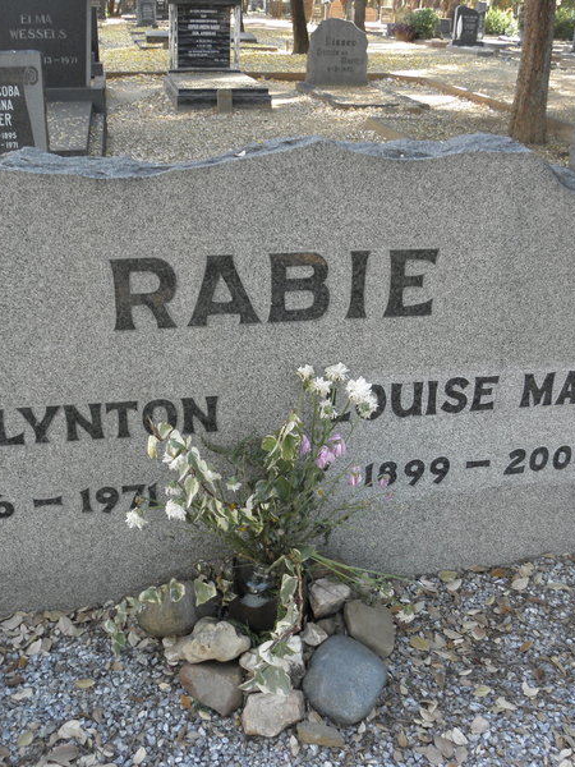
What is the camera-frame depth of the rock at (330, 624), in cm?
153.5
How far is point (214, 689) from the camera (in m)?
1.403
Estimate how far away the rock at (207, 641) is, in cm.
151.0
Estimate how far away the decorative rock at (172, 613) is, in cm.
156.5
